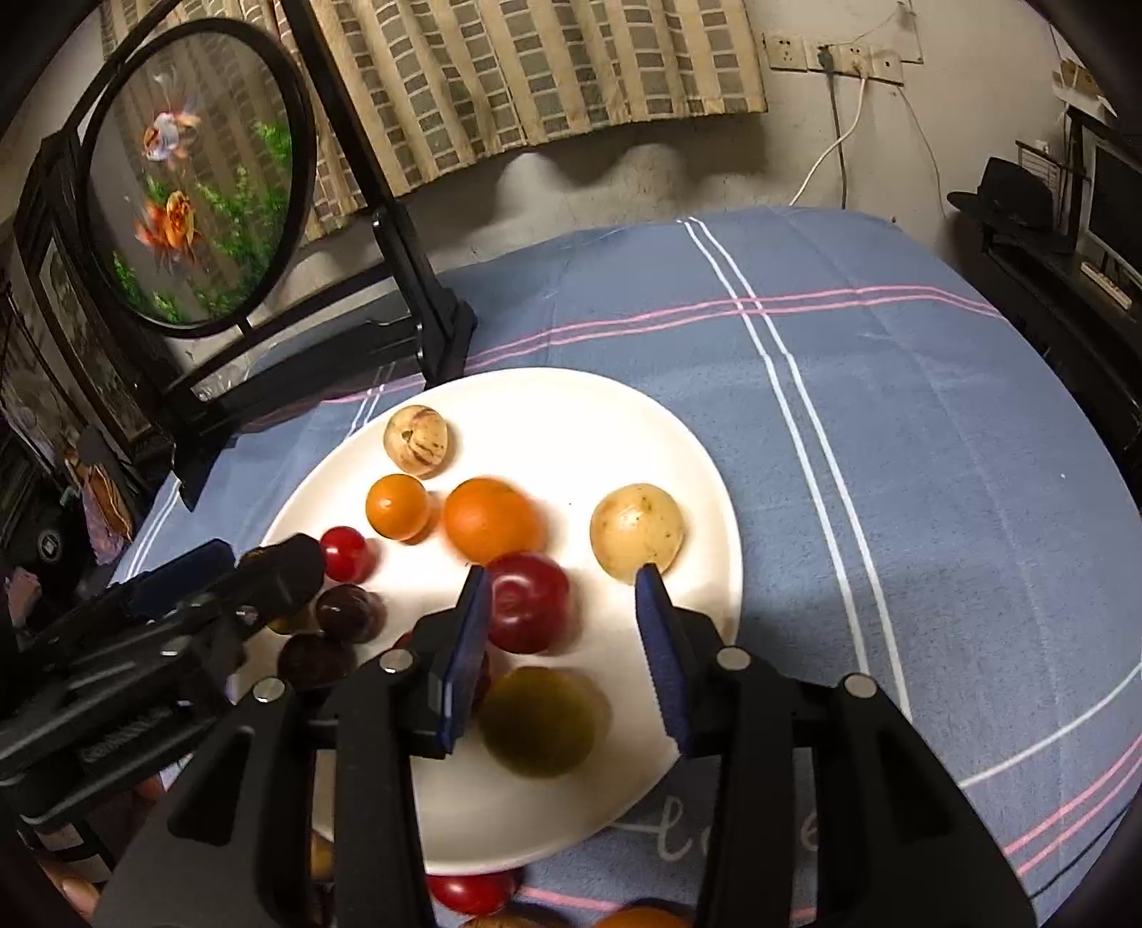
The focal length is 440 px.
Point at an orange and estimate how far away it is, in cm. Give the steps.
Location: (489, 520)
Endpoints: (445, 530), (535, 507)
Size in the image = sqrt((535 - 445)^2 + (530 - 507)^2) = 93 px
True size ≈ 4.0 cm
Depth = focal length * true size / size in the image = 440 * 4.0 / 93 = 18.9 cm
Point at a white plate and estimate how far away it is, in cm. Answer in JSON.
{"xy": [569, 436], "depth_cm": 22.7}
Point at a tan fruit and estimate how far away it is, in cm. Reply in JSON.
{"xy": [418, 430], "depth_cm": 24.0}
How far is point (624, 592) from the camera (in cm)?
17.4
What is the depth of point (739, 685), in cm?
6.6
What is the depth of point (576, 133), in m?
0.617
